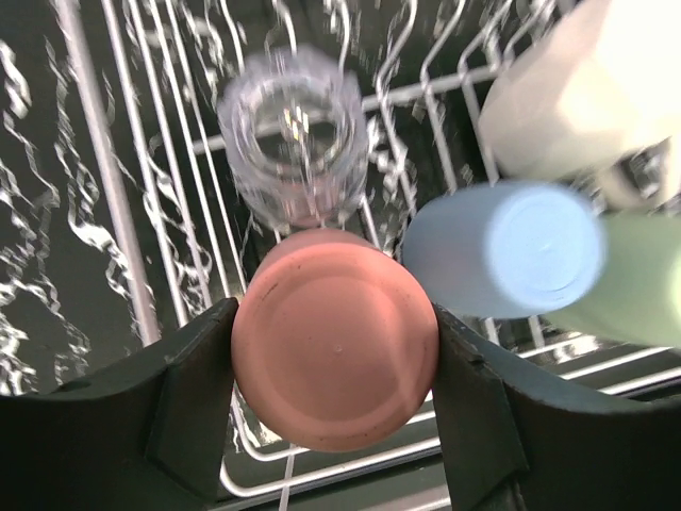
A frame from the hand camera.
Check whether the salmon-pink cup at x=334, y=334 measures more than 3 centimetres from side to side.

Yep

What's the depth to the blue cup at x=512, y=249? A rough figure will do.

Roughly 17 centimetres

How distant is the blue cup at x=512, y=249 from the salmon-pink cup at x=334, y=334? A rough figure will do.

Roughly 9 centimetres

